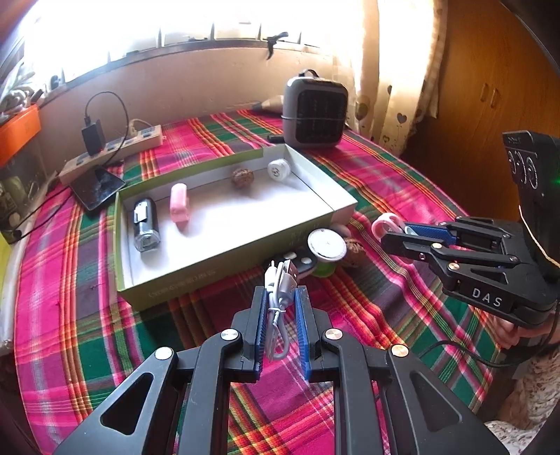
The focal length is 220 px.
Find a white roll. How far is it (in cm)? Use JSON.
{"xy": [279, 169], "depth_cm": 26.8}
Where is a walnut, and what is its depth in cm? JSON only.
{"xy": [242, 177], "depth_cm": 25.0}
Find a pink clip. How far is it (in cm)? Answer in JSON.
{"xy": [179, 207], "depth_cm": 20.7}
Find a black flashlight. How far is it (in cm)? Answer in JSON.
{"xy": [145, 224], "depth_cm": 18.6}
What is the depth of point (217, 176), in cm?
26.9
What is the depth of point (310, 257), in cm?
17.7
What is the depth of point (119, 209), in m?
0.192
